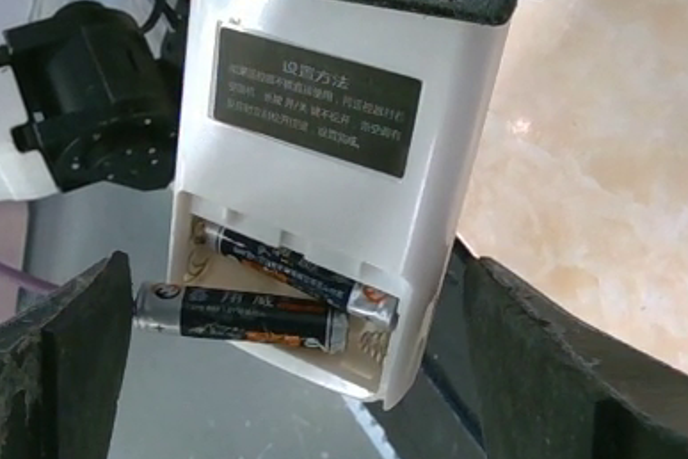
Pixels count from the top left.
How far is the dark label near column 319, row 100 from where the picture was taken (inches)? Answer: 5.0 inches
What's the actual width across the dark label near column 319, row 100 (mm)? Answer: 16 millimetres
